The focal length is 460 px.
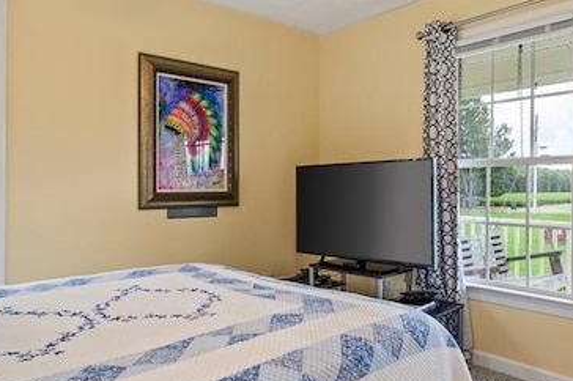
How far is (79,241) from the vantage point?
282 centimetres

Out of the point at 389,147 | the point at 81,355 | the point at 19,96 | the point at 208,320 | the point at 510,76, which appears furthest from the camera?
the point at 389,147

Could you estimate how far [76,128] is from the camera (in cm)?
280

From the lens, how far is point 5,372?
1091mm

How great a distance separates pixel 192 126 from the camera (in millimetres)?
3332

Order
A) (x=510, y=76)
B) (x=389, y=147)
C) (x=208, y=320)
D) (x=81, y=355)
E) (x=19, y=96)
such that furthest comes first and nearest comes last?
(x=389, y=147), (x=510, y=76), (x=19, y=96), (x=208, y=320), (x=81, y=355)

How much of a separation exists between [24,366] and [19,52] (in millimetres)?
2075

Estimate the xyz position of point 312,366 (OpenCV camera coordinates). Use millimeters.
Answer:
(67, 462, 1221)

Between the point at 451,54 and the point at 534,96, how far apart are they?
60cm

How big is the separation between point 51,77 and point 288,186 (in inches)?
79.8

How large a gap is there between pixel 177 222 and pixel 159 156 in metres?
0.49

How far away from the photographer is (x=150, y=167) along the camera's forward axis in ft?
10.2

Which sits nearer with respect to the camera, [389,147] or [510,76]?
[510,76]

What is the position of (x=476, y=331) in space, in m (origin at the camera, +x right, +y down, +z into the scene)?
(1.27, 0.94, 3.12)

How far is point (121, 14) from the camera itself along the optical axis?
298 cm

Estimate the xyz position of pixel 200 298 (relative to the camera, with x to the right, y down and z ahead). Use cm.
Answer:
(-33, 41, 176)

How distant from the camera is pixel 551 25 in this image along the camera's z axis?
109 inches

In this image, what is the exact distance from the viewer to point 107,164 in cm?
294

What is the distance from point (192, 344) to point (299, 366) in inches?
12.0

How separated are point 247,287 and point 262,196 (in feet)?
6.31

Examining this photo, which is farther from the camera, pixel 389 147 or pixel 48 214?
pixel 389 147

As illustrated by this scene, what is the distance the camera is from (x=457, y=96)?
10.3 feet

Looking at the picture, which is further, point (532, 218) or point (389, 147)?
point (389, 147)
